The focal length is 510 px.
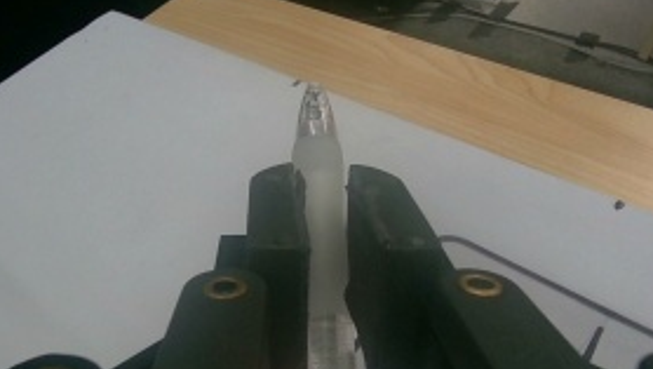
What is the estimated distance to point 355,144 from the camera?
304mm

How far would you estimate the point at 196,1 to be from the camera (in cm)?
46.9

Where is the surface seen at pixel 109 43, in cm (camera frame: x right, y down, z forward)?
(-17.3, -11.2, 39.8)

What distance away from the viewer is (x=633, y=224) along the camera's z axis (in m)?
0.254

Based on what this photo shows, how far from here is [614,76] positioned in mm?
1354

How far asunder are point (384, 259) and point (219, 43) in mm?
375

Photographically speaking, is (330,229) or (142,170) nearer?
(330,229)

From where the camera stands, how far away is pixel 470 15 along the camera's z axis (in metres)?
1.584

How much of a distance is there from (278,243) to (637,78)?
1.502 m

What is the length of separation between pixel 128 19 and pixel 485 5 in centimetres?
141.1

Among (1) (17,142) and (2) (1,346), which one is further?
(1) (17,142)

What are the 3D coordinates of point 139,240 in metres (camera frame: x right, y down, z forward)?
(-0.101, 0.031, 0.268)

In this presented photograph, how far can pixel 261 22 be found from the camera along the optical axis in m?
0.436

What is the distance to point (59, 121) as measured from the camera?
34.0 centimetres

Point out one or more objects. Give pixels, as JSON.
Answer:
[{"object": "clear plastic pen", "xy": [320, 153]}]

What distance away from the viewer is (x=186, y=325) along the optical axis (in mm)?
64

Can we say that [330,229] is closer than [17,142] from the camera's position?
Yes

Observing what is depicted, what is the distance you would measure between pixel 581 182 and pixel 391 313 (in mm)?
256
